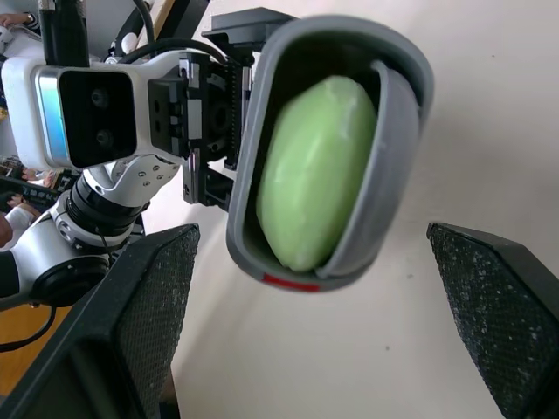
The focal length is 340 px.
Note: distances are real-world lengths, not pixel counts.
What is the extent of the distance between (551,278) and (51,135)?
17.6cm

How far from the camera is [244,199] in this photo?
8.8 cm

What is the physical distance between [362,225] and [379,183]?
1.0cm

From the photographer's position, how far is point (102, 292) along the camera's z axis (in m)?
0.060

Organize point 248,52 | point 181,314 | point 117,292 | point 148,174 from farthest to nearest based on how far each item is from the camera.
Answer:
point 148,174, point 248,52, point 181,314, point 117,292

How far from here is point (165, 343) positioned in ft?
0.239

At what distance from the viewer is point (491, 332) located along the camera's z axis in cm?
7.1

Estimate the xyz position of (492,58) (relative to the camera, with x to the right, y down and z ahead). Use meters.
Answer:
(0.111, -0.079, 0.174)

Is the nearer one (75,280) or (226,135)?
(226,135)

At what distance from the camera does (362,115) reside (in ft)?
0.238

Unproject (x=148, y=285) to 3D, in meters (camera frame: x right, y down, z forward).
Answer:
(-0.026, 0.015, 0.065)

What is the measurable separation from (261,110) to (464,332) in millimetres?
74

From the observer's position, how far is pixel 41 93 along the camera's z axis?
138 mm

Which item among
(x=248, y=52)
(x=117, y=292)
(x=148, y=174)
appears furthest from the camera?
(x=148, y=174)

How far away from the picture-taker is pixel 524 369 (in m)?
0.062

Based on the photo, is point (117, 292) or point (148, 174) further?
point (148, 174)

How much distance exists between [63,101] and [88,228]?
20.8 cm

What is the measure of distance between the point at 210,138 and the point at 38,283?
0.256 metres

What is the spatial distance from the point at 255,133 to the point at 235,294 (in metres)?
0.247

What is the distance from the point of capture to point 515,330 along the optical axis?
0.210 feet

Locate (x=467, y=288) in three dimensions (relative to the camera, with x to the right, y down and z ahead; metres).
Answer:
(0.045, 0.019, 0.081)

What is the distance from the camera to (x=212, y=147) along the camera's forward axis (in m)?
0.185
